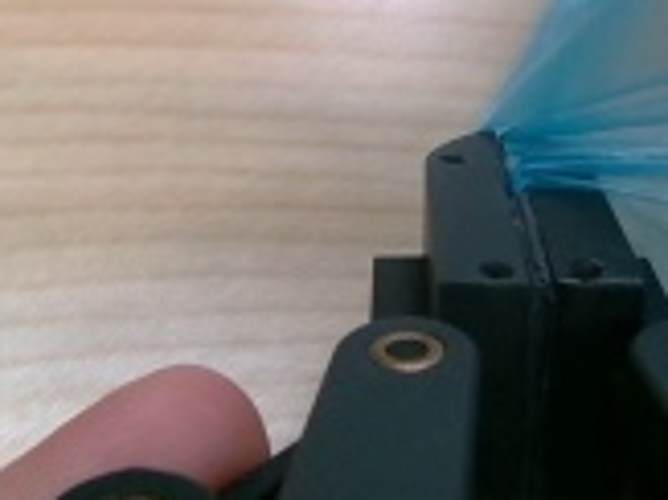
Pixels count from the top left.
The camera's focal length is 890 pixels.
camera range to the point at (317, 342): 119 millimetres
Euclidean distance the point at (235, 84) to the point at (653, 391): 90 millimetres
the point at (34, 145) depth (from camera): 128 millimetres
